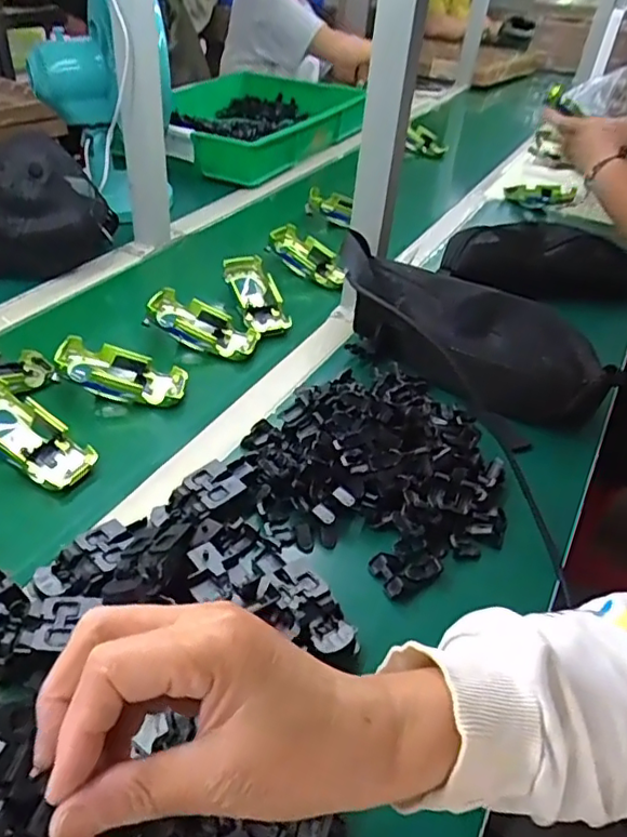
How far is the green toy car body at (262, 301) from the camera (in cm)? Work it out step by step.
Endpoints: (239, 257), (274, 335)
True size ≈ 11.0 cm
Size in pixels = √((274 − 239)² + (335 − 257)²) = 85 px
Focal length ≈ 620 px
Distance from the camera = focal length × true size ÷ size in pixels = 620 × 11.0 ÷ 85 = 80.2 cm
